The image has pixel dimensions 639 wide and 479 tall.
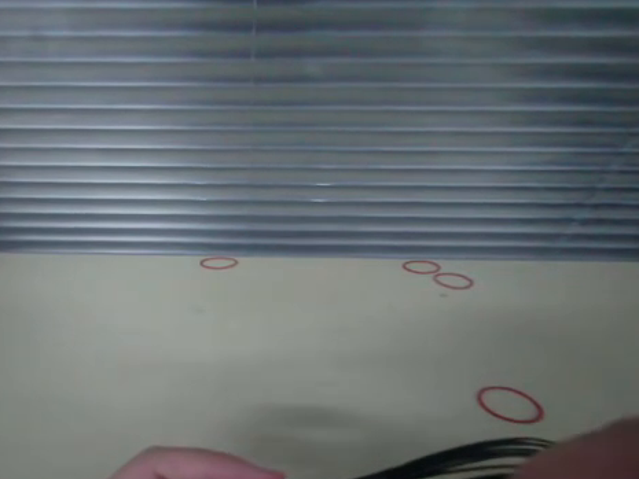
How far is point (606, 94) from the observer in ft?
1.62

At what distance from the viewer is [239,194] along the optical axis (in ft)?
1.55

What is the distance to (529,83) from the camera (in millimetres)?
477

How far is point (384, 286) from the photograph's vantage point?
0.44 meters

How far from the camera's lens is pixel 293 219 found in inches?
19.16

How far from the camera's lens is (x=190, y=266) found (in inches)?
17.49

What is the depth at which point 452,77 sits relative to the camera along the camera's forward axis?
462mm

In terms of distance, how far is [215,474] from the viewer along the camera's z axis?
114mm

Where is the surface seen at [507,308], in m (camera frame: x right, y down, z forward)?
(0.157, 0.083, 0.410)

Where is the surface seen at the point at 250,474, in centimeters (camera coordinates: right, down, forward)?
(-2.0, 9.5, 11.6)

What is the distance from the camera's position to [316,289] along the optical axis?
423mm
